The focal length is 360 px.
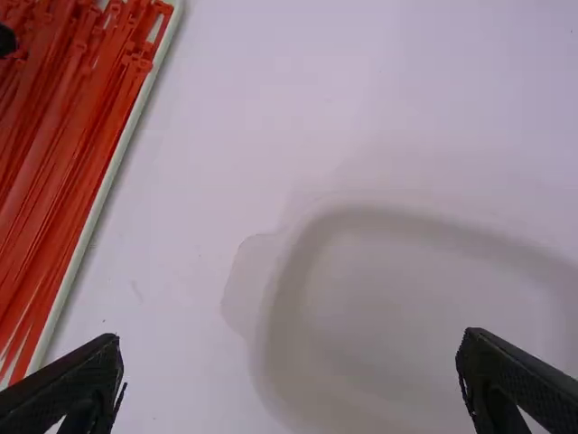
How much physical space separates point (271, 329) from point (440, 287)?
112 millimetres

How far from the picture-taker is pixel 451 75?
255 mm

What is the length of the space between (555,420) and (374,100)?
0.767ft

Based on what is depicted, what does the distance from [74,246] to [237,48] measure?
20.2 cm

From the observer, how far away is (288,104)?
26.9 cm

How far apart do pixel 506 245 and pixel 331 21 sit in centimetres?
21.0

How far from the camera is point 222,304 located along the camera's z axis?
20.7 cm

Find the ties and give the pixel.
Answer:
[54,136]

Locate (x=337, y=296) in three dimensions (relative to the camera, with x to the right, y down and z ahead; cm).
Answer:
(3.2, 5.0, 23.8)

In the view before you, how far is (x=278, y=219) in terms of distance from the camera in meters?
0.25

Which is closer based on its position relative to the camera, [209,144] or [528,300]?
[528,300]

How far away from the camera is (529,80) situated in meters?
0.25

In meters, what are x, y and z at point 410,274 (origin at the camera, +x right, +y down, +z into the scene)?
(0.079, 0.035, 0.233)

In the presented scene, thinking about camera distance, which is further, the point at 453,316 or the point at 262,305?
the point at 453,316

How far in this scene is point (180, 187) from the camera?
27.0 cm

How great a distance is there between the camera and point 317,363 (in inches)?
9.12

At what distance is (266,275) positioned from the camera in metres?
0.21

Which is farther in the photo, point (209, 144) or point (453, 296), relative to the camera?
point (209, 144)
